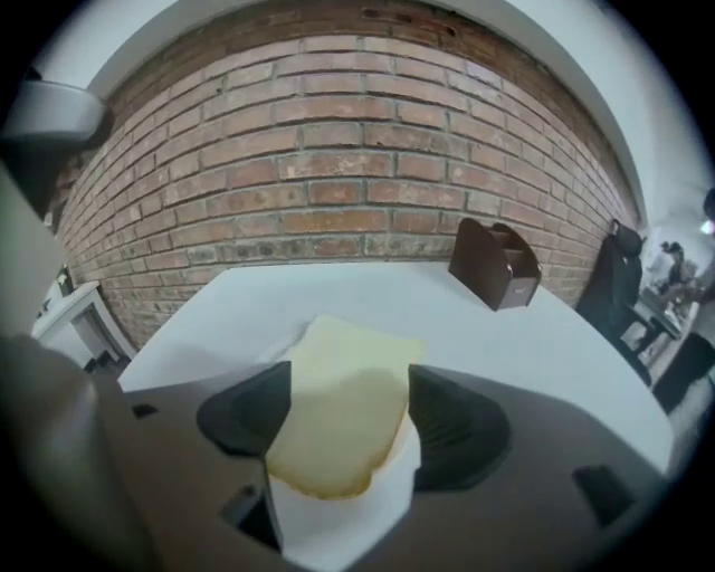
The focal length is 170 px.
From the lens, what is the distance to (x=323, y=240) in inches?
14.12

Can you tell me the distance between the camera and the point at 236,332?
0.650ft

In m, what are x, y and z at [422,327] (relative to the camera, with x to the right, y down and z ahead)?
(0.090, 0.057, 0.212)

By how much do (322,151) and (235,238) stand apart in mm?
270

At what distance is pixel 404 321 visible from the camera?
0.224 m

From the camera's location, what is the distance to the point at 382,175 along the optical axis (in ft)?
0.979

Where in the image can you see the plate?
(335,526)

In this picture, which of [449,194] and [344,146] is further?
[449,194]

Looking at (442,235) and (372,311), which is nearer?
(372,311)

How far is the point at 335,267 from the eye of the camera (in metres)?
0.369

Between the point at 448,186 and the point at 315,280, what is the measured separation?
1.143 feet

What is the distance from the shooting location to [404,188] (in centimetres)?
31.1

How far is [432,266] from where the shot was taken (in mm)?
372

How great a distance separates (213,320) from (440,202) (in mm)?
484

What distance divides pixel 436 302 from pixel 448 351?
0.319 feet

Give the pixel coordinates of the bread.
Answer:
(341, 409)

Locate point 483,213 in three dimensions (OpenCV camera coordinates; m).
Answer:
(0.316, -0.177, 0.338)

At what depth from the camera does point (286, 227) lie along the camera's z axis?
0.338 metres

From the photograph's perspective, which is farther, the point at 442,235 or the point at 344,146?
the point at 442,235
